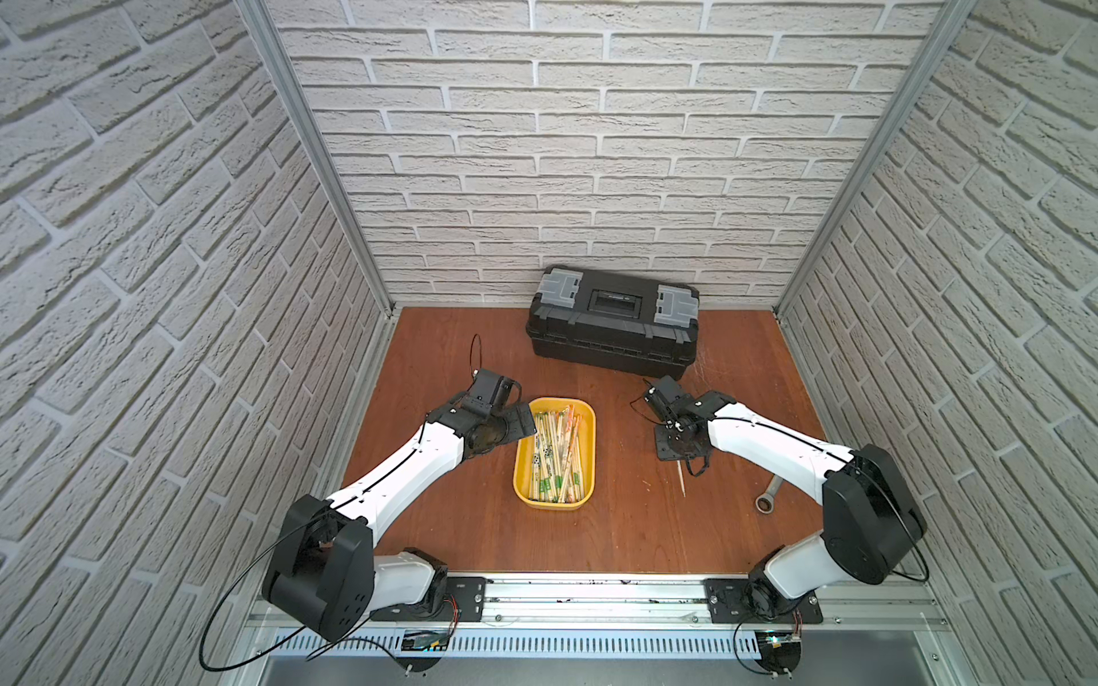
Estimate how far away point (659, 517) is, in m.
0.855
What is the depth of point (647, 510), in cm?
86.5
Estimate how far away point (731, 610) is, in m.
0.746
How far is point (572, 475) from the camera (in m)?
0.890
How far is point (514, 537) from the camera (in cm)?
83.1
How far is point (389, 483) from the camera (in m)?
0.485
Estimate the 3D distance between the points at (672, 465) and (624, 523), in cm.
17.1
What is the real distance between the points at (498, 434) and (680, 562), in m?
0.438
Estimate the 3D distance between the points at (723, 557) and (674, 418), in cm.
32.9
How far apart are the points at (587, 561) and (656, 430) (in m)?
0.287
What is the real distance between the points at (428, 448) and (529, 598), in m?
0.420
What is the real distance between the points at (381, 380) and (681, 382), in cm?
77.7
